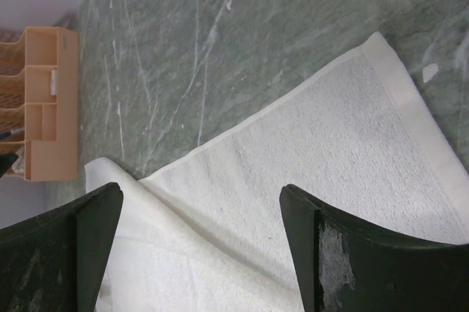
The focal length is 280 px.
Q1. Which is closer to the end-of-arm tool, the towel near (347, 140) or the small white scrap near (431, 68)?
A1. The towel

